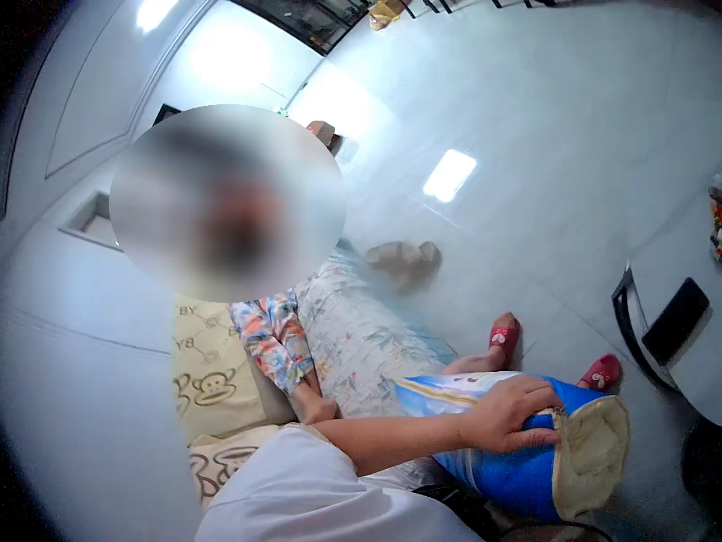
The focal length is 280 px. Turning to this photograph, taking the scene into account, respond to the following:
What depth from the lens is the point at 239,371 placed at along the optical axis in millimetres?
1125

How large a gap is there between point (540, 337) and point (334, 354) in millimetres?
698

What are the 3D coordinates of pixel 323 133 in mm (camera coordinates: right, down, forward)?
(-345, -1140, 2094)

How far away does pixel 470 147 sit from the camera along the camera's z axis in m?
1.307

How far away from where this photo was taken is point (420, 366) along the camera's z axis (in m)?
0.712

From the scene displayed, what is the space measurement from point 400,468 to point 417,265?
2.848 feet

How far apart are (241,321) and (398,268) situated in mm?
730

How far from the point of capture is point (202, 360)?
1.128 metres

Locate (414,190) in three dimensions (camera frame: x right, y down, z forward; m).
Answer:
(0.296, -0.458, 1.501)

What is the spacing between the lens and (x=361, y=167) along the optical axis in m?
1.935

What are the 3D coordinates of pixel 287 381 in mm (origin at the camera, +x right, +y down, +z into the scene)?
(-257, 367, 865)

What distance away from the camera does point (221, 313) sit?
1.364 metres

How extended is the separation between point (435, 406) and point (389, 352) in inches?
14.60

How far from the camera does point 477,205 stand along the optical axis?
1.120 m

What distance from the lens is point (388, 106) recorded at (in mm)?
2077

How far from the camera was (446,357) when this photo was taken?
0.774m

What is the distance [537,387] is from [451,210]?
3.604 feet
